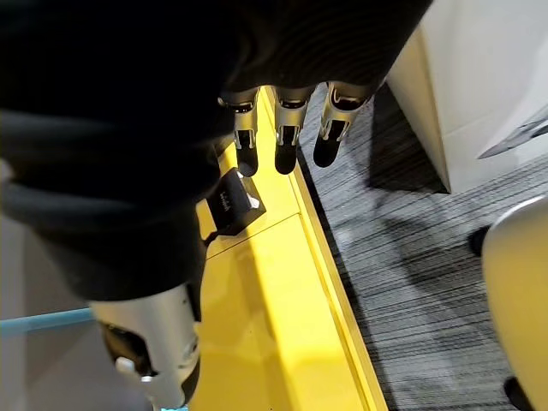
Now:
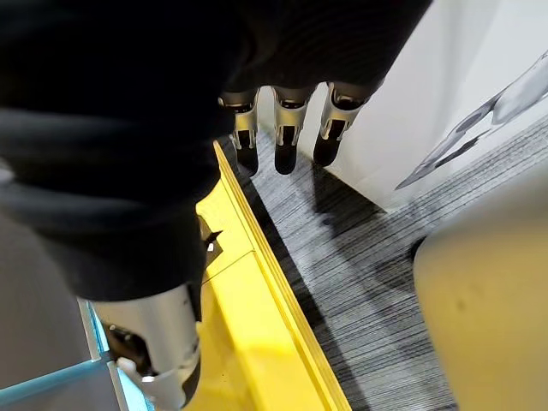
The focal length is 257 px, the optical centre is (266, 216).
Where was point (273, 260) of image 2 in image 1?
[319, 228]
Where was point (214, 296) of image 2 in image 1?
[252, 255]
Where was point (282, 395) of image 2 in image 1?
[310, 359]
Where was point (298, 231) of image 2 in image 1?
[344, 205]
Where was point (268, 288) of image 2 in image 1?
[310, 253]
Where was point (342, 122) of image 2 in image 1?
on the gripper
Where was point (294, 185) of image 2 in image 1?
[347, 155]
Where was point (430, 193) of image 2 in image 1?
[506, 176]
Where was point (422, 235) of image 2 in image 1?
[487, 223]
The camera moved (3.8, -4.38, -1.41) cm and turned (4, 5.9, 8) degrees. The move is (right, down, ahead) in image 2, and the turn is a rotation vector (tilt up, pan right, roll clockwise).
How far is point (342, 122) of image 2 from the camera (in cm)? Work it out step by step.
In image 1: it moves with the camera, so can't triangulate
Depth ≈ 12.1 cm
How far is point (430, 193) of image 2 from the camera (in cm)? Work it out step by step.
In image 1: (506, 176)
Lens distortion: small
With the camera's turn undone = (506, 176) rotated by (-4, -5.9, -8) degrees = (453, 169)
Disparity in y = 169 - 193 = -24 px
Pixels from centre = 169 - 216 = -47 px
Depth = (focal length × move down - pixels from centre × move ahead) / disparity = (257 × (-4.38) - (-47) × (-1.41)) / (-24) = (-1125.66 - 66.27) / (-24) = -1191.93 / (-24) = 49.7 cm
